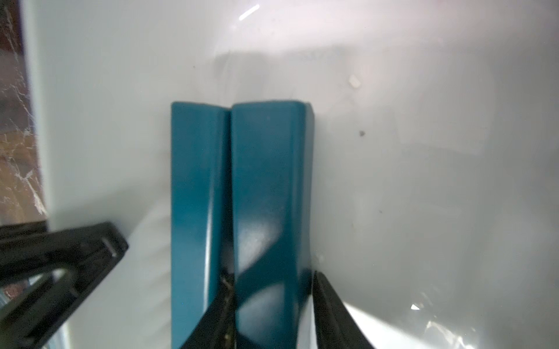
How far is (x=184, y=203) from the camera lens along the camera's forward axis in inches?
3.19

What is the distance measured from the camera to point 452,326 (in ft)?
0.259

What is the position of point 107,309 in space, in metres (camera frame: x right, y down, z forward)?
(-0.072, 0.055, 0.084)

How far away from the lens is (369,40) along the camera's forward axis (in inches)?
2.91

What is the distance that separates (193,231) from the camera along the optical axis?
8.1 cm

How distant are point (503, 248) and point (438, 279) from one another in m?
0.023

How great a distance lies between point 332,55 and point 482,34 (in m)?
0.046

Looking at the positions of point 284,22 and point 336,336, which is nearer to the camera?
point 336,336

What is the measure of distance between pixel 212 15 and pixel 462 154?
0.114 meters

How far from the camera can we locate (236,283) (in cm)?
7.5

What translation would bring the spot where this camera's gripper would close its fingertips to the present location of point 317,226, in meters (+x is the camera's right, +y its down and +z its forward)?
(0.020, -0.026, 0.001)

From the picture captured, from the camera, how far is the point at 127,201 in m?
0.082

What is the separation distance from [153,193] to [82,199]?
2.3 centimetres

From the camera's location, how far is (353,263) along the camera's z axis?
9.2cm

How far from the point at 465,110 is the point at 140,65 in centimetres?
11.9

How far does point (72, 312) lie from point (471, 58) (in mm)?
157

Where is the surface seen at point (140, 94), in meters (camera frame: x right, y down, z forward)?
(-0.053, -0.029, 0.077)

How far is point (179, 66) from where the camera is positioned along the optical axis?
86 mm

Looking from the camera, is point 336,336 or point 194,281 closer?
point 336,336

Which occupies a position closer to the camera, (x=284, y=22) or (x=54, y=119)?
(x=54, y=119)

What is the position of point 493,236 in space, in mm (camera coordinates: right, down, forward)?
(77, 21, 69)

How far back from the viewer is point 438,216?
0.247ft

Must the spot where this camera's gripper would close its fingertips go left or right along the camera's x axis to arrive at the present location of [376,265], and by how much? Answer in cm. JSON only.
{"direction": "right", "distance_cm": 4.5}

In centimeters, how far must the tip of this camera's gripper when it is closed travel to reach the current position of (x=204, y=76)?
10.0
